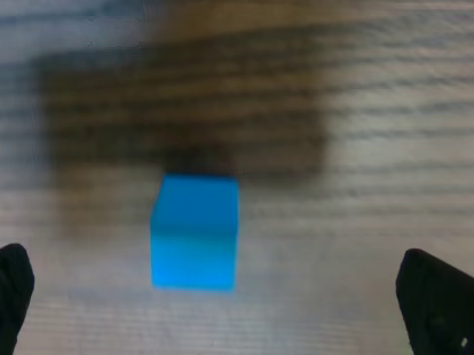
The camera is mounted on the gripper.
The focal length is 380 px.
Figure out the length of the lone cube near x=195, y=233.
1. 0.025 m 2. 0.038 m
2. 0.038 m
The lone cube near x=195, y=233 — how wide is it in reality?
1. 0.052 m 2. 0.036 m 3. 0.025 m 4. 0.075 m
3. 0.025 m
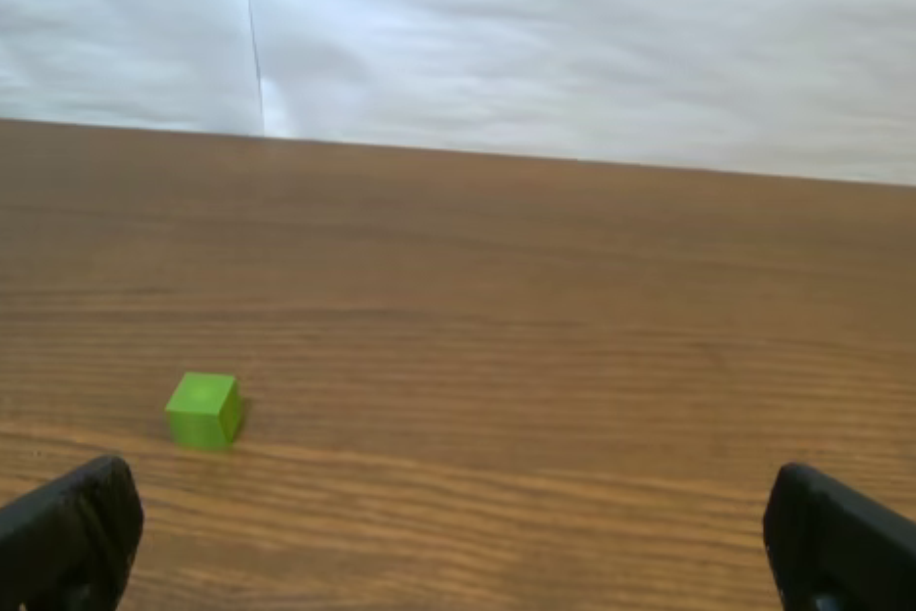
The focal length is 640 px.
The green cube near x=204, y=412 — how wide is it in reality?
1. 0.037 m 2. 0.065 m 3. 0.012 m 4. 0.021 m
1. 0.037 m
